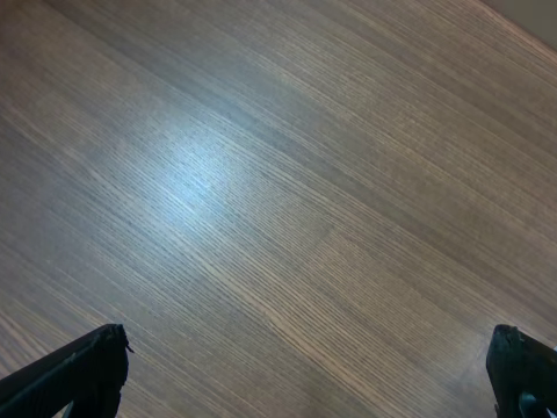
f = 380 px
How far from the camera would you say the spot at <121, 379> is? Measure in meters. Its depth is about 0.095 meters.
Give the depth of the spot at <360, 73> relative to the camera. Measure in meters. 0.357 meters.
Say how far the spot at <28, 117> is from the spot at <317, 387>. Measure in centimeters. About 34.6 centimeters, straight-line.
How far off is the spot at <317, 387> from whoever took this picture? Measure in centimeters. Around 30.2 centimeters.
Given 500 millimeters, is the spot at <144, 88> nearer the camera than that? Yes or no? Yes.
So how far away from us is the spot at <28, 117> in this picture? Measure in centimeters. Approximately 35.6 centimeters.
